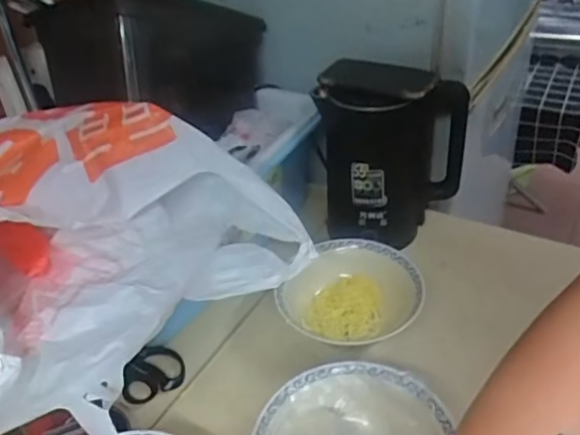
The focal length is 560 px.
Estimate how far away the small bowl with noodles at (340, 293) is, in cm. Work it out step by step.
Endpoints: (274, 293), (424, 292)
Physical size ≈ 19.8 cm
Apparent size = √((424 - 274)² + (293 - 292)²) = 150 px
Depth = focal length · physical size / apparent size = 560 · 19.8 / 150 = 73.9 cm
